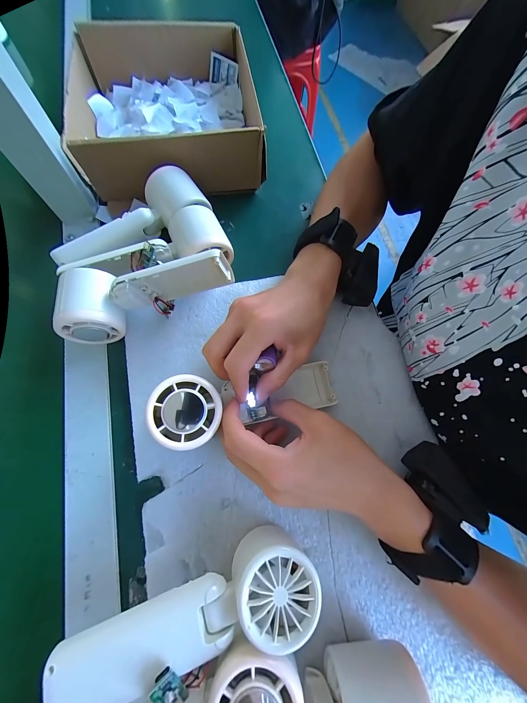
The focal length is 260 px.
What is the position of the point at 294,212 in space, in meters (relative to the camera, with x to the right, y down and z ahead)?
(0.040, -0.181, 0.338)

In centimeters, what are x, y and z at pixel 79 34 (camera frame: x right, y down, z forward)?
(-22.3, -38.3, 31.5)

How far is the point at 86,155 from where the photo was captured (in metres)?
0.266

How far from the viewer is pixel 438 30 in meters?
1.397

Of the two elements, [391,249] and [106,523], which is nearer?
[106,523]

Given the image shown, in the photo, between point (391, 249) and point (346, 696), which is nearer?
point (346, 696)

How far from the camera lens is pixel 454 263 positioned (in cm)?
20.9

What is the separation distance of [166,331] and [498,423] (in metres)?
0.302

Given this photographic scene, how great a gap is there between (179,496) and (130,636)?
81 mm

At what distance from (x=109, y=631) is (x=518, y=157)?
1.308ft

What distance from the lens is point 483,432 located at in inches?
8.34

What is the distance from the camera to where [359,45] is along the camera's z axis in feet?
5.751

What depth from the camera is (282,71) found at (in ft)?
1.407

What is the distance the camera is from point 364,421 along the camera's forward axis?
25.5 centimetres

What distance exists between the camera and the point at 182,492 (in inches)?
8.85

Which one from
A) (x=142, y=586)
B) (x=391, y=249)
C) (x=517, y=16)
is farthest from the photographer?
(x=391, y=249)

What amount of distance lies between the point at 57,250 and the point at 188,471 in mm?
244

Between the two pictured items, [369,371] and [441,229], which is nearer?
[441,229]

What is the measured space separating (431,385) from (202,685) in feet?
0.918

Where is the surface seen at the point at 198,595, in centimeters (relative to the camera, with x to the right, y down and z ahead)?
(-4.3, 16.1, 17.2)

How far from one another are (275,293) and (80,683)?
0.895 feet

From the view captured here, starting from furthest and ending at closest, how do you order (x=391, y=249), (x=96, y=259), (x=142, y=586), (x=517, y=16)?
(x=391, y=249)
(x=96, y=259)
(x=142, y=586)
(x=517, y=16)

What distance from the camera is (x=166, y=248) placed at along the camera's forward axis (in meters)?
0.264
